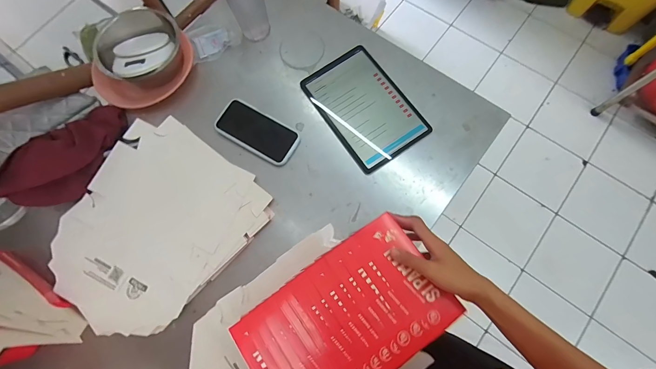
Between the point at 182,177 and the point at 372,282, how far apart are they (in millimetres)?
412

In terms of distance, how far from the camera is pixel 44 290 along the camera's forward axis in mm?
538

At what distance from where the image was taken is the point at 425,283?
1.462 feet

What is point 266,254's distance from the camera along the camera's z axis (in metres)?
0.59

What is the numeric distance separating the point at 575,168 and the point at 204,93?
1586 millimetres

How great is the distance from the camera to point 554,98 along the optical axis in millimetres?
1477

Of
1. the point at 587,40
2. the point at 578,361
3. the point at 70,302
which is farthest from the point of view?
the point at 587,40

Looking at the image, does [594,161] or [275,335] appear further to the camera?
[594,161]

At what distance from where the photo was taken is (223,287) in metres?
0.57

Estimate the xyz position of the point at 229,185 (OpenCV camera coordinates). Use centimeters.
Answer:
(-18.8, 0.2, 59.9)

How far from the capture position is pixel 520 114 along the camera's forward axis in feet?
4.85

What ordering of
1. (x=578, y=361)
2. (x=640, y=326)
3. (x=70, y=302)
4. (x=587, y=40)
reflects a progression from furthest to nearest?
1. (x=587, y=40)
2. (x=640, y=326)
3. (x=70, y=302)
4. (x=578, y=361)

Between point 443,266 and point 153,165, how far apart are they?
0.56m

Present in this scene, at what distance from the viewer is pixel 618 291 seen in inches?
50.62

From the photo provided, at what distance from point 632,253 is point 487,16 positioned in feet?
4.28

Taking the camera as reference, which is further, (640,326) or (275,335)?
(640,326)

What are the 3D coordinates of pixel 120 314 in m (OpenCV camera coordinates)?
(-0.360, 0.226, 0.545)

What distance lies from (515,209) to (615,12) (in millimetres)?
1139

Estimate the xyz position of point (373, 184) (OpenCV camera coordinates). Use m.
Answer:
(0.089, 0.000, 0.610)

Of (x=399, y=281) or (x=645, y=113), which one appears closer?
(x=399, y=281)

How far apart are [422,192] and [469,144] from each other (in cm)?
13.5

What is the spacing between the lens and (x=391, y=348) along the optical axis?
0.42 metres

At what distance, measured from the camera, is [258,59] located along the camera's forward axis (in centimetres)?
70.1
